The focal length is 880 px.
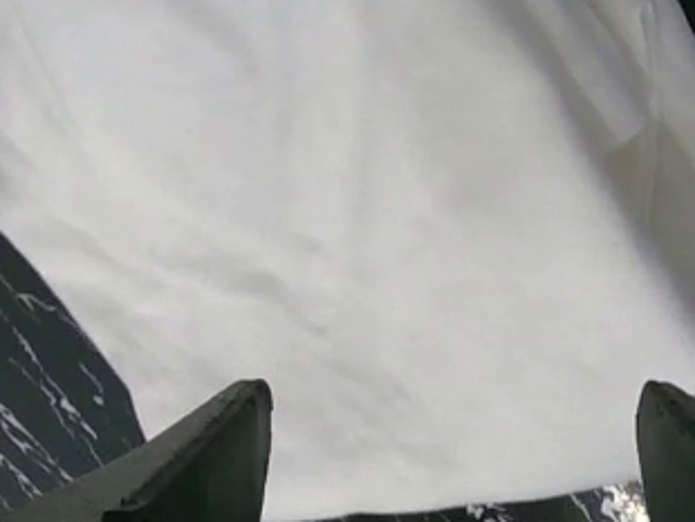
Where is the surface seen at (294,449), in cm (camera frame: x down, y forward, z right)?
(6.2, 29.0, -1.7)

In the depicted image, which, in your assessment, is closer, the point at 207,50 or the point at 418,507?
the point at 207,50

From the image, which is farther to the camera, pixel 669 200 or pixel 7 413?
pixel 7 413

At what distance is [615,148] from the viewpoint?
7.17 inches

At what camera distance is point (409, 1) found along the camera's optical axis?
185 millimetres

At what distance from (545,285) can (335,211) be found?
6.2cm

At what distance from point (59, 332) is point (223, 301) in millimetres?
161

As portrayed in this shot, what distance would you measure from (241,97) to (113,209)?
0.284 ft

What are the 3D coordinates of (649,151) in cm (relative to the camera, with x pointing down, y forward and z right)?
(-2.5, 19.2, 6.8)

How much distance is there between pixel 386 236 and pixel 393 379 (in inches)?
1.88

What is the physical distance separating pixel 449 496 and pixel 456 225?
93 mm

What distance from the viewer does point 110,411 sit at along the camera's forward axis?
1.440ft

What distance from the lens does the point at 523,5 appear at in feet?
0.585

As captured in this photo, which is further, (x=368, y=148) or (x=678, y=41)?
(x=368, y=148)

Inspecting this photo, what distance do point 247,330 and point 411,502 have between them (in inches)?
2.99

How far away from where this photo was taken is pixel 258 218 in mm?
256

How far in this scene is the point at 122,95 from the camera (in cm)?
26.0

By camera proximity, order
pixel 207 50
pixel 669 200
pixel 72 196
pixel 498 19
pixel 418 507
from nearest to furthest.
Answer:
pixel 498 19 < pixel 669 200 < pixel 207 50 < pixel 418 507 < pixel 72 196

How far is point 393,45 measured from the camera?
0.192 metres

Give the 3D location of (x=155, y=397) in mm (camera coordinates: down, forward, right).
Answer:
(50, 329, -69)

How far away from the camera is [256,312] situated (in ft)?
0.925

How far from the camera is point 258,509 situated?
0.468ft

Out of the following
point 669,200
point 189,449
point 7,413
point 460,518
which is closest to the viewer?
point 189,449
